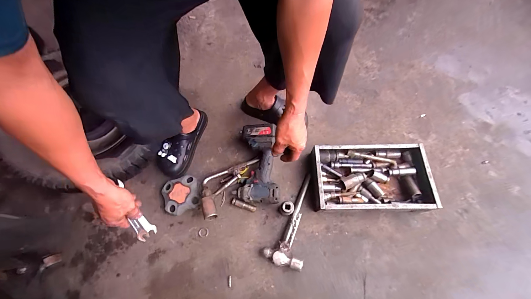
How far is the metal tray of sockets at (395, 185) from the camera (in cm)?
73.7
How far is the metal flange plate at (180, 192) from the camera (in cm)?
72.3
